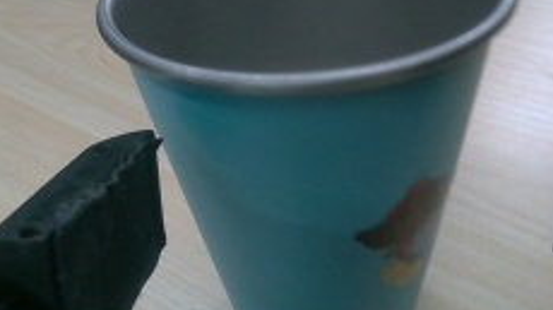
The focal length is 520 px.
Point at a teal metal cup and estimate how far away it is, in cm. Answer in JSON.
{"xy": [313, 133], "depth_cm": 8.8}
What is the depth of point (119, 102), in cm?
28.2
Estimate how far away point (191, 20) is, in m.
0.14
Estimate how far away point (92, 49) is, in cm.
33.1
